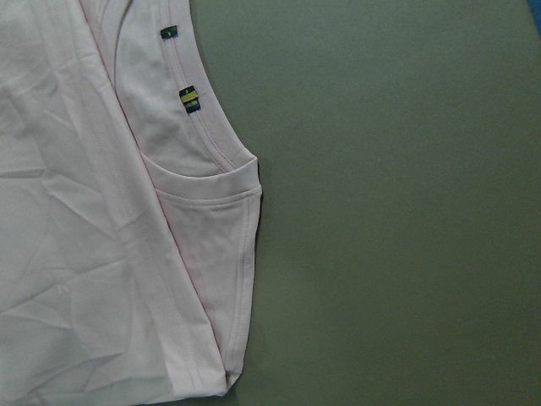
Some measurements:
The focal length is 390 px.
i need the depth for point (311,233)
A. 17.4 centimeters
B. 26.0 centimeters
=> B.
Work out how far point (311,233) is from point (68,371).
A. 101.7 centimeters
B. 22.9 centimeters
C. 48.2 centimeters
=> B.
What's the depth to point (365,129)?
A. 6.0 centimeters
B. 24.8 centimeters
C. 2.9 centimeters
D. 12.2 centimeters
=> B.
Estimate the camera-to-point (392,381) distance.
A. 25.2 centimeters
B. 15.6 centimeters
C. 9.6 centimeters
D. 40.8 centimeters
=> A.
